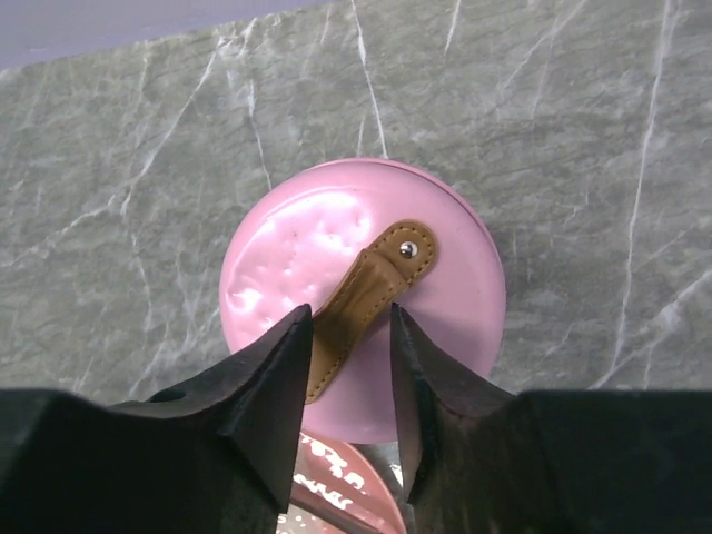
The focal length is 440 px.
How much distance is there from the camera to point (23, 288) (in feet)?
1.294

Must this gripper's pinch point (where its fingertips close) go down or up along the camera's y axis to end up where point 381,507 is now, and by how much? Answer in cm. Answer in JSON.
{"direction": "down", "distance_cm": 14.8}

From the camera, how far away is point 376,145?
33.8 cm

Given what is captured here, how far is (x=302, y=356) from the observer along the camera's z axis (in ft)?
0.426

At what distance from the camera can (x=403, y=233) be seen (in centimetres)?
14.3

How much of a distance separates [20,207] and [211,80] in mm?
219

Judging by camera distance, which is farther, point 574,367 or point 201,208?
point 201,208

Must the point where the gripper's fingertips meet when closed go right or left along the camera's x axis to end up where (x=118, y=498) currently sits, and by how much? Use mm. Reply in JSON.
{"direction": "left", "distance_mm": 19}

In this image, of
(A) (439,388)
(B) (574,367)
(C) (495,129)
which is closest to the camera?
(A) (439,388)

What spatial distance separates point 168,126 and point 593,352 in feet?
1.251

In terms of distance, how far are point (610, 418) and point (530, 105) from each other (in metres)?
0.328

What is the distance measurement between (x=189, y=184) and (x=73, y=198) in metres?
0.118

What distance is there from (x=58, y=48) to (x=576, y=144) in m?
0.463

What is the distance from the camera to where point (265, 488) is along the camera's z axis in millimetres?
87

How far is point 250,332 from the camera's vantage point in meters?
0.167

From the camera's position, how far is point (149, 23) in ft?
1.255

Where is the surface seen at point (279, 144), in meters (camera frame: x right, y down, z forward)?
(-0.069, -0.098, 0.355)

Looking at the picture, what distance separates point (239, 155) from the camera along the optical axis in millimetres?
362

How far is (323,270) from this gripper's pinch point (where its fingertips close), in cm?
2.0

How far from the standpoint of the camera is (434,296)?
0.146m

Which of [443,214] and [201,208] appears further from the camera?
[201,208]

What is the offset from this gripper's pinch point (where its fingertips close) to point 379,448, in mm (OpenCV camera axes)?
(16, 113, 163)

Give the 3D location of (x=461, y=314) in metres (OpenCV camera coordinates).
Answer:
(0.032, 0.016, 0.146)

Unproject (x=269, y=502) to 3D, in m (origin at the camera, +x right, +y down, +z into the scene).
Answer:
(-0.020, 0.050, 0.091)

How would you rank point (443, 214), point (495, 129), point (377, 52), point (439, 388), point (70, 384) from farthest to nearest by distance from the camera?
point (70, 384) → point (377, 52) → point (495, 129) → point (443, 214) → point (439, 388)

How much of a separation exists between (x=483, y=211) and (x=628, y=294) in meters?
0.110

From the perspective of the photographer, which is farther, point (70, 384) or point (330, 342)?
point (70, 384)
